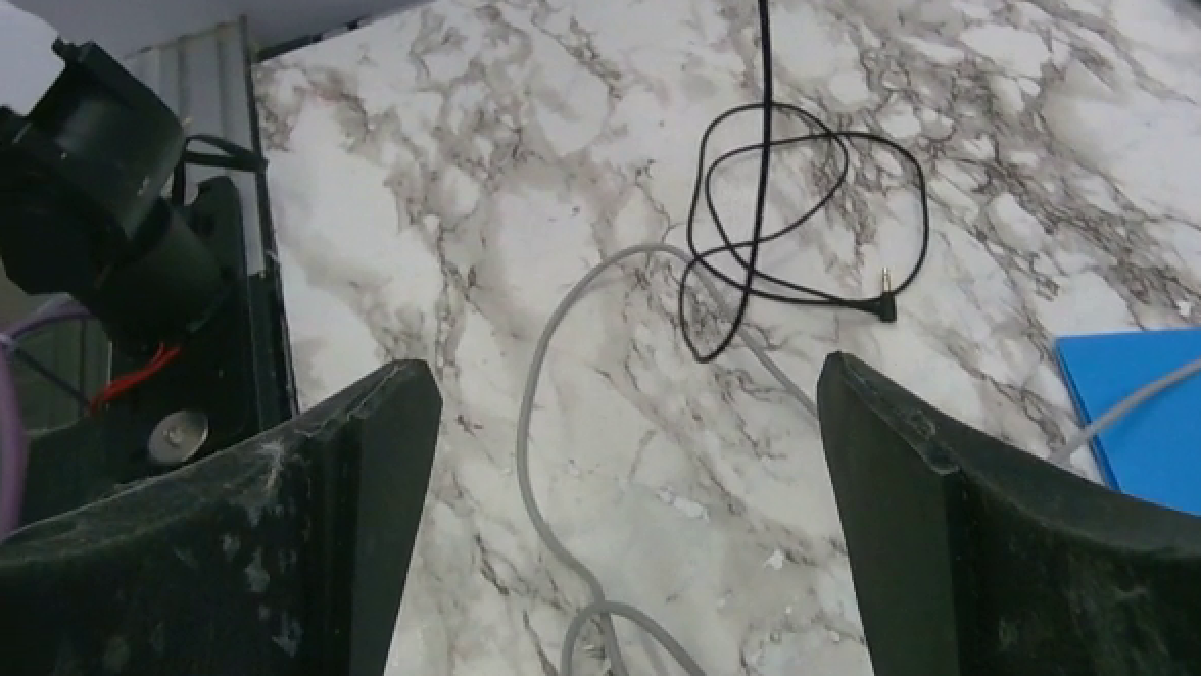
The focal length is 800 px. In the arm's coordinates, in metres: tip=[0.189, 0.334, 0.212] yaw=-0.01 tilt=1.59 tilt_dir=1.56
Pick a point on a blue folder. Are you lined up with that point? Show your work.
Blue folder: pixel (1167, 454)
Where the gripper would land if lowered vertically: (693, 670)
Error right in the image: about 0.192 m
Error up in the image: about 0.067 m
Image right, in the arm's axes = (cos(yaw), sin(yaw)) = (cos(-0.01), sin(-0.01)) = (1.000, -0.010)
Image up, in the arm's axes = (-sin(yaw), cos(yaw)) = (0.010, 1.000)
Move = error right * image right + error up * image up = 0.192 * (1.000, -0.010) + 0.067 * (0.010, 1.000) = (0.193, 0.065) m
New position = tip + move = (0.189, 0.334) + (0.193, 0.065) = (0.382, 0.399) m
Length of the move = sqrt(0.193^2 + 0.065^2) = 0.204 m
Lined up (within 0.02 m)? 0.204 >= 0.02, so no
